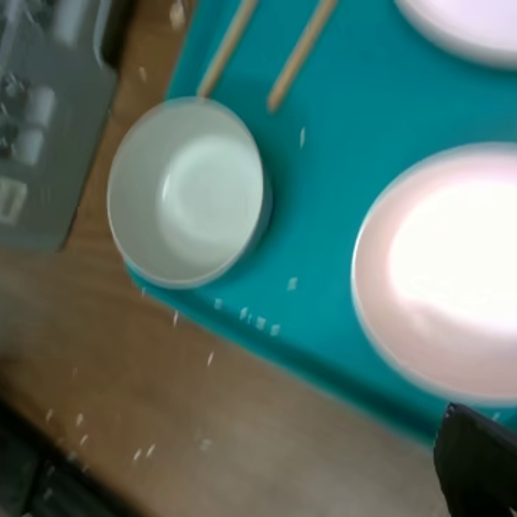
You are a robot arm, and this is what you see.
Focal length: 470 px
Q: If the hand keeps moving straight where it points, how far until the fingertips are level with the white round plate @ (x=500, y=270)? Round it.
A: 0.15 m
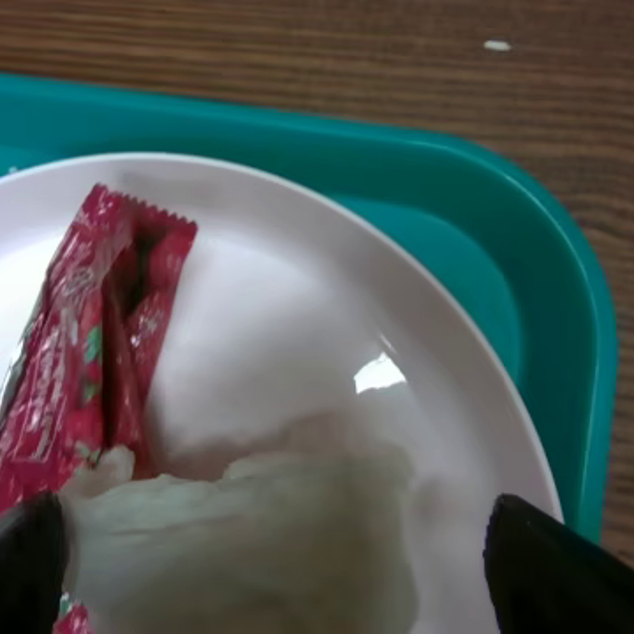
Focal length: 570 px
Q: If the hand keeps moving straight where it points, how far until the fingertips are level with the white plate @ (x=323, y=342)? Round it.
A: 0.05 m
